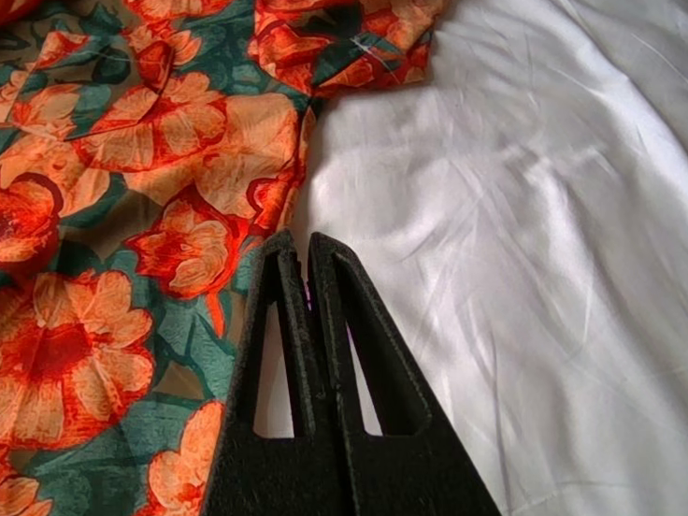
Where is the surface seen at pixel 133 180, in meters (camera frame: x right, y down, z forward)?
(-0.126, -0.046, 0.348)

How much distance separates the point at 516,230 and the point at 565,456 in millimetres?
124

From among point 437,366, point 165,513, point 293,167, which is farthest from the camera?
point 293,167

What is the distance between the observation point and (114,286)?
1.019 feet

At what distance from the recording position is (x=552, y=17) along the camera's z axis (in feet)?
1.485

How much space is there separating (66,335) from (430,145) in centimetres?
24.0

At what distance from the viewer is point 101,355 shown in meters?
0.288

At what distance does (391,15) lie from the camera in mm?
432

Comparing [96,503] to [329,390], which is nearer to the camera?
[329,390]

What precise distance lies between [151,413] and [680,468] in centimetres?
23.5

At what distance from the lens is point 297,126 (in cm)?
37.3

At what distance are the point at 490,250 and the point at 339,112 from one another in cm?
13.1

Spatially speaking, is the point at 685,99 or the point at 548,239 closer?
the point at 548,239

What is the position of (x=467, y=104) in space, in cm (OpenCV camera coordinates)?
(7.7, -9.9, 40.5)

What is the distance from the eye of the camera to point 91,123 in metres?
0.372

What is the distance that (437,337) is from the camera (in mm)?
308

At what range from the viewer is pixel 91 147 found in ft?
1.176

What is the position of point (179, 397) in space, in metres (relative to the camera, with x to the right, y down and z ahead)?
(-0.078, 0.066, 0.275)

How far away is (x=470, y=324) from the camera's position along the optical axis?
313 mm

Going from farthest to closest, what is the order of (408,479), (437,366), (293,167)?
(293,167), (437,366), (408,479)

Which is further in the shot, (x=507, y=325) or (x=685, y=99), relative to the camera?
(x=685, y=99)

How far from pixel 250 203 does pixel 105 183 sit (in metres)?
0.089

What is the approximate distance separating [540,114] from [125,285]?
10.85 inches
